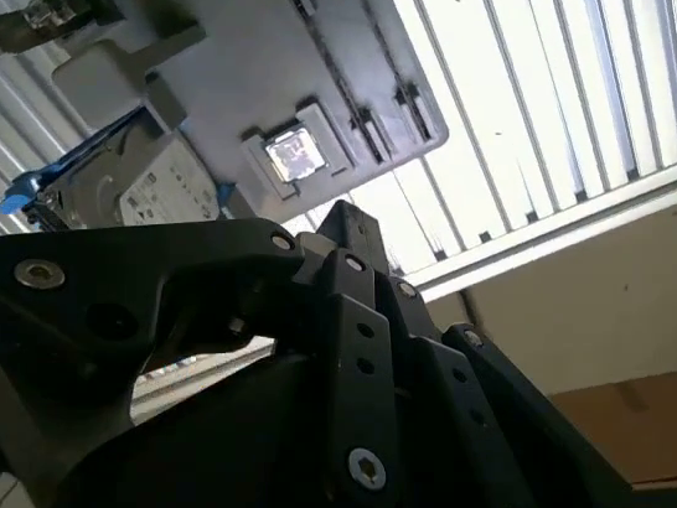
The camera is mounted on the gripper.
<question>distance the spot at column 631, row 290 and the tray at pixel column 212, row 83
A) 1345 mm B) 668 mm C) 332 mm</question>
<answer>A) 1345 mm</answer>
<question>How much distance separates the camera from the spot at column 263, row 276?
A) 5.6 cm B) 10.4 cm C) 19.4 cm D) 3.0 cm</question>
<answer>B) 10.4 cm</answer>
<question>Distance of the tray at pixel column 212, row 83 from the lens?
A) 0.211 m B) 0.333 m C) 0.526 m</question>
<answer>B) 0.333 m</answer>
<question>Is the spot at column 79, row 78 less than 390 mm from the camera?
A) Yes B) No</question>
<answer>A) Yes</answer>
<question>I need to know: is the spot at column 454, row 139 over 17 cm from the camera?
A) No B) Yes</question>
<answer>B) Yes</answer>
